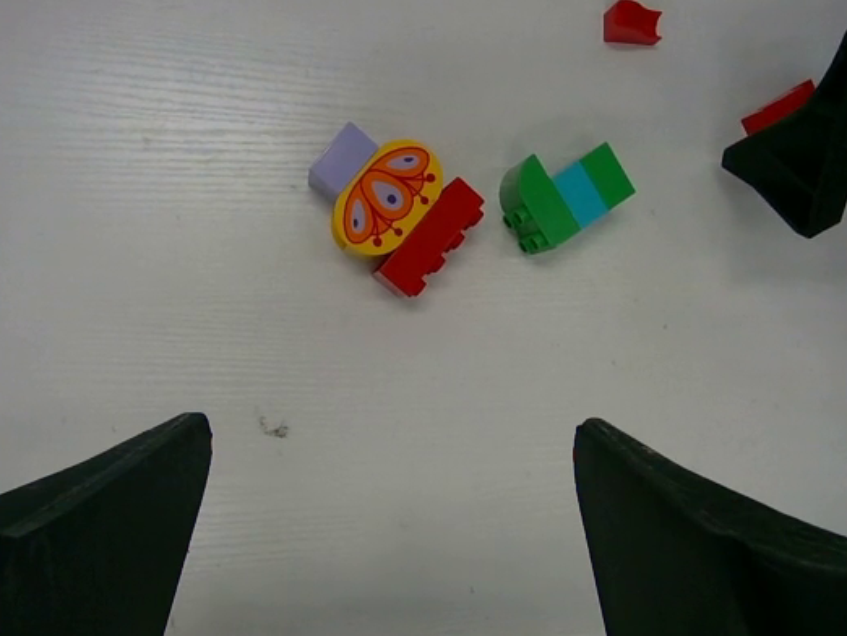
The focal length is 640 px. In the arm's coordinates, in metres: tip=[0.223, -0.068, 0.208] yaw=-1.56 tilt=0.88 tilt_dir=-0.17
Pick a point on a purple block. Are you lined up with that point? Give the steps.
Purple block: pixel (354, 148)
Spot straight below the gripper: (324, 381)
Error right in the image ~ 0.012 m
Error up in the image ~ 0.115 m
Image right, in the arm's axes = (cos(yaw), sin(yaw)) = (cos(-1.56), sin(-1.56)) = (0.011, -1.000)
Image up, in the arm's axes = (-sin(yaw), cos(yaw)) = (1.000, 0.011)
Move = error right * image right + error up * image up = 0.012 * (0.011, -1.000) + 0.115 * (1.000, 0.011) = (0.115, -0.011) m
Goal = tip + move = (0.223, -0.068) + (0.115, -0.011) = (0.338, -0.079) m
Length of the move = sqrt(0.115**2 + (-0.011)**2) = 0.116 m
Lined up (within 0.02 m)? 0.116 >= 0.02, so no
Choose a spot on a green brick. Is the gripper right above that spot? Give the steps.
Green brick: pixel (602, 164)
Spot straight below the gripper: (324, 381)
Error right in the image ~ 0.142 m
Error up in the image ~ 0.114 m
Image right, in the arm's axes = (cos(yaw), sin(yaw)) = (cos(-1.56), sin(-1.56)) = (0.011, -1.000)
Image up, in the arm's axes = (-sin(yaw), cos(yaw)) = (1.000, 0.011)
Move = error right * image right + error up * image up = 0.142 * (0.011, -1.000) + 0.114 * (1.000, 0.011) = (0.116, -0.141) m
Goal = tip + move = (0.223, -0.068) + (0.116, -0.141) = (0.339, -0.209) m
Length of the move = sqrt(0.116**2 + (-0.141)**2) = 0.183 m
Lined up (within 0.02 m)? 0.183 >= 0.02, so no
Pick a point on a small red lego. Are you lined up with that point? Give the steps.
Small red lego: pixel (455, 213)
Spot straight below the gripper: (324, 381)
Error right in the image ~ 0.063 m
Error up in the image ~ 0.085 m
Image right, in the arm's axes = (cos(yaw), sin(yaw)) = (cos(-1.56), sin(-1.56)) = (0.011, -1.000)
Image up, in the arm's axes = (-sin(yaw), cos(yaw)) = (1.000, 0.011)
Move = error right * image right + error up * image up = 0.063 * (0.011, -1.000) + 0.085 * (1.000, 0.011) = (0.086, -0.062) m
Goal = tip + move = (0.223, -0.068) + (0.086, -0.062) = (0.309, -0.130) m
Length of the move = sqrt(0.086**2 + (-0.062)**2) = 0.106 m
Lined up (within 0.02 m)? 0.106 >= 0.02, so no
